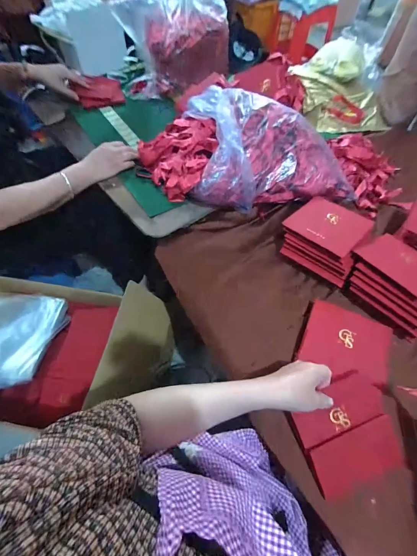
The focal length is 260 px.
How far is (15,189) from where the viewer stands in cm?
55.3

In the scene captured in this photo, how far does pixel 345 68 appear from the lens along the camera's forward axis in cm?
105.0

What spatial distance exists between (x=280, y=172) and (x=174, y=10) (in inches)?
25.55

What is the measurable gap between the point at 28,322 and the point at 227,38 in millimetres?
1096

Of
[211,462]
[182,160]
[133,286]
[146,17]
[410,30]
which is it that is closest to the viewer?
[211,462]

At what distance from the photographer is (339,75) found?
1049 millimetres

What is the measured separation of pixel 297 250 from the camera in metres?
0.550

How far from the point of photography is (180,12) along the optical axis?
79.5cm

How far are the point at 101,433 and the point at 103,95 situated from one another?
3.305 ft

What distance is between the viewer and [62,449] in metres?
0.209

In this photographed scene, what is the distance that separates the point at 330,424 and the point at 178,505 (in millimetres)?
275

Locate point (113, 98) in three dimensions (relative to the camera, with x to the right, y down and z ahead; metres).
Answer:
(-0.317, -0.598, 0.875)

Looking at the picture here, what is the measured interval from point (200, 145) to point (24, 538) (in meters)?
0.638

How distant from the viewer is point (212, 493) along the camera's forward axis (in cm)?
26.4

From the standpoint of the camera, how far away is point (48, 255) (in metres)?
0.964

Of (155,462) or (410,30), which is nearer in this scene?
(155,462)

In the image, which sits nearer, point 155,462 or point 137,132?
point 155,462

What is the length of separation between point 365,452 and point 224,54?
117.3cm

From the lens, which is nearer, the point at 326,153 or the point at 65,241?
the point at 326,153

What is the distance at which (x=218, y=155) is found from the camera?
0.564 metres

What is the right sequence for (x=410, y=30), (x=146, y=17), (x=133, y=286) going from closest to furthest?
1. (x=133, y=286)
2. (x=146, y=17)
3. (x=410, y=30)

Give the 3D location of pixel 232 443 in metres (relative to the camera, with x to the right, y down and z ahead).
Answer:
(0.041, 0.276, 0.438)

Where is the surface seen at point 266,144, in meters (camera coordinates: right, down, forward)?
(0.131, -0.303, 0.595)
